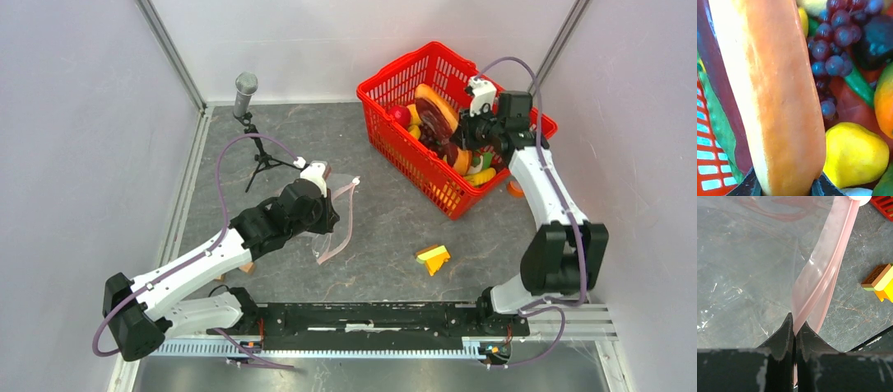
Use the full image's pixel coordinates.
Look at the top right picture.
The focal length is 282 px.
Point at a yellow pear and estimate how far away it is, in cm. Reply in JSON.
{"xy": [855, 154], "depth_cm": 28.8}
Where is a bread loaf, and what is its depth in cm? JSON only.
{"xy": [770, 76], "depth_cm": 9.1}
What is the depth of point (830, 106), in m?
0.300
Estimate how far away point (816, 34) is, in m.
0.305
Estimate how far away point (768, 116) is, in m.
0.094
